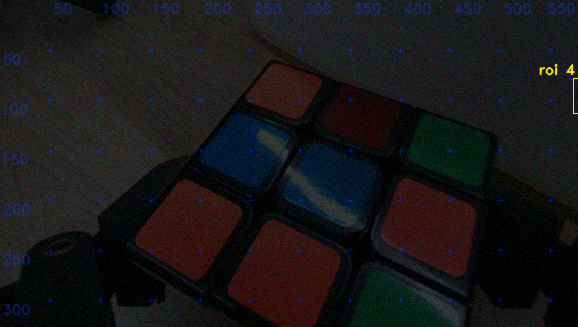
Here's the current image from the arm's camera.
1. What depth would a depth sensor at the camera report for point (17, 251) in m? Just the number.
0.108
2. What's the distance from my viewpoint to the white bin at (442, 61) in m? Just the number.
0.096
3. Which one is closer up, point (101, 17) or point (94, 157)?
point (94, 157)
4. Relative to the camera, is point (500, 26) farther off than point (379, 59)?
no
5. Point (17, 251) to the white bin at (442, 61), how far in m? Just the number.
0.163
